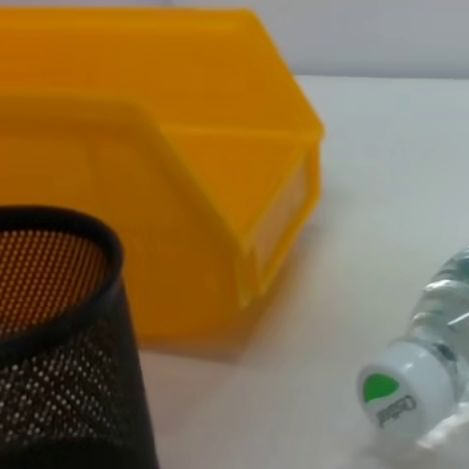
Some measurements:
The yellow bin seen at (33, 121) from the cap seen at (407, 391), distance? Round it. Answer in a sentence. -> They're about 18 centimetres apart.
How wide do my fingers need to spread to hold the cap seen at (407, 391)? Round it. Tell me briefly. -> Close to 3 centimetres.
What depth does the camera see the yellow bin at? Round it. Tell me briefly. -> Roughly 32 centimetres from the viewpoint.
